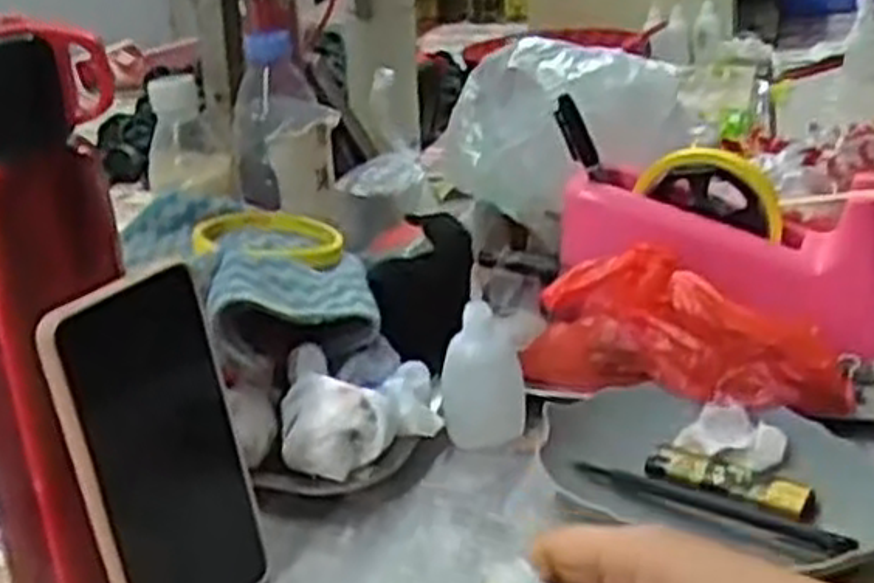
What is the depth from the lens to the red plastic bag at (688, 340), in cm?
58.2
